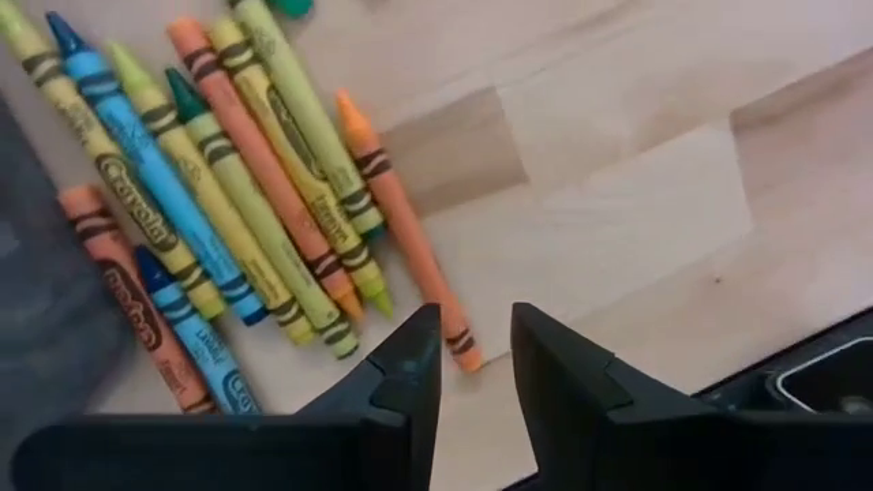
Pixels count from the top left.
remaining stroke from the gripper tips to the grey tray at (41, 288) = 1.4 cm
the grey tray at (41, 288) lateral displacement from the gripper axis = 12.2 cm to the left
